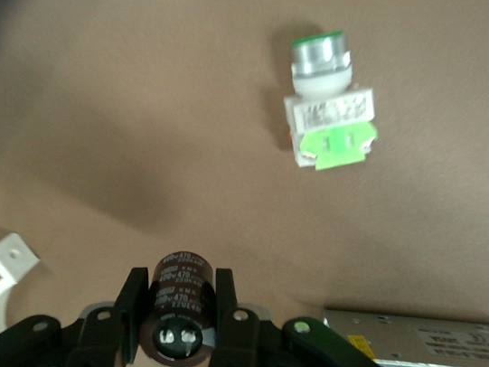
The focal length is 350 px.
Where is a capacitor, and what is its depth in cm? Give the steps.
Pixel: (180, 305)
Endpoints: (169, 365), (197, 255)
Apparent size = sqrt((197 - 169)**2 + (365 - 255)**2) = 114 px
Physical size ~ 4.7 cm
Depth = focal length * physical size / apparent size = 350 * 4.7 / 114 = 14.4 cm
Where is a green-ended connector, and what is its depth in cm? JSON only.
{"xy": [328, 116], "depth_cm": 16.3}
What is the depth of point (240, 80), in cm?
18.9
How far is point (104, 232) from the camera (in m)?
0.226
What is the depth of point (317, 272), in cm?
22.7
